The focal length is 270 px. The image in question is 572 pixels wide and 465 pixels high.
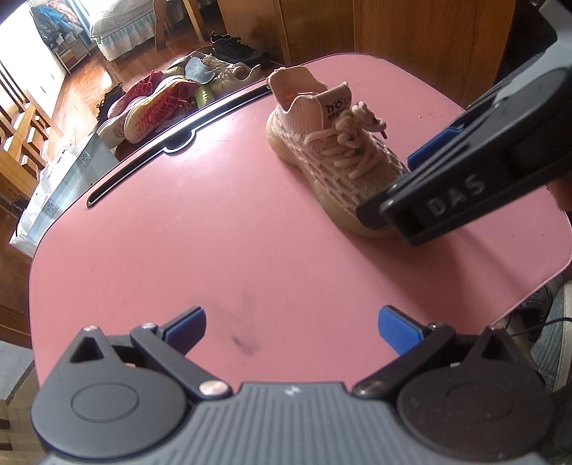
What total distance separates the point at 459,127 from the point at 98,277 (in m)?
0.327

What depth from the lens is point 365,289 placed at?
0.172 meters

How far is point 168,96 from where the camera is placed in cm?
66.0

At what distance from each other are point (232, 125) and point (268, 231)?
147mm

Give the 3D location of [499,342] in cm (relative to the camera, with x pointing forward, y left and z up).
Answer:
(7.1, -7.6, -3.4)

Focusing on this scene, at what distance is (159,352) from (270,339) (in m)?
0.100

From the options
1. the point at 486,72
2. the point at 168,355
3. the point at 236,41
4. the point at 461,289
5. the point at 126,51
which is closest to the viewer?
the point at 168,355

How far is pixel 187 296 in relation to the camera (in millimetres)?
191

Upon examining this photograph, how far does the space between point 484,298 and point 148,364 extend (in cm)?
20.3

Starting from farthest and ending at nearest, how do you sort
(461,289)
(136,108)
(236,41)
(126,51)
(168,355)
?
(126,51), (236,41), (136,108), (461,289), (168,355)

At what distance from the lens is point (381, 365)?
5.88 inches

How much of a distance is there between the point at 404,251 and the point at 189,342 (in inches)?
5.90

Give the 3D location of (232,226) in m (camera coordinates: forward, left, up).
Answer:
(0.211, 0.048, 0.017)

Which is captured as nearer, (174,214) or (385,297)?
(385,297)

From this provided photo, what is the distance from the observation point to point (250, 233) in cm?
20.5

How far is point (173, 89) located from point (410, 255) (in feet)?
2.709

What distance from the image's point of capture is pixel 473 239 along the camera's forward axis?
17.1 cm

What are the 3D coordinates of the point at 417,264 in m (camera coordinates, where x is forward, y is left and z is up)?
(0.173, -0.088, -0.012)

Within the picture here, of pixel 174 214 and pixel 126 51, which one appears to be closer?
pixel 174 214

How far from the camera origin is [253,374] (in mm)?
160

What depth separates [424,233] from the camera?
8.6 cm

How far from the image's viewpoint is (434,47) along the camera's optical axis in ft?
0.781

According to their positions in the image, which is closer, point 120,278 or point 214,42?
point 120,278
